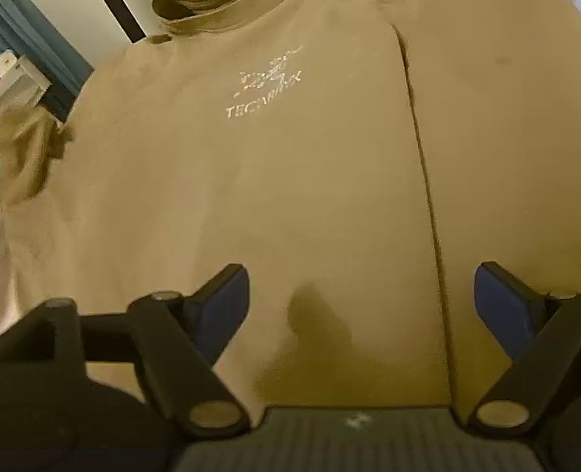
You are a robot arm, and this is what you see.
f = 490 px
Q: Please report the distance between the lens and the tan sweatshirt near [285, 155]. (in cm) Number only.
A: 25.2
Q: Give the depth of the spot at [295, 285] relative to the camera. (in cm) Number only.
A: 19.2
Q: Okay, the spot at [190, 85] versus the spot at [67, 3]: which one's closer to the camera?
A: spot at [190, 85]
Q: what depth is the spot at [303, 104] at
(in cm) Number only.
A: 27.2
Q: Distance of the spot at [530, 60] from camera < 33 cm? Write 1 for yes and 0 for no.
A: 1
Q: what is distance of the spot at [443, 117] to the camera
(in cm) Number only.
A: 20.4
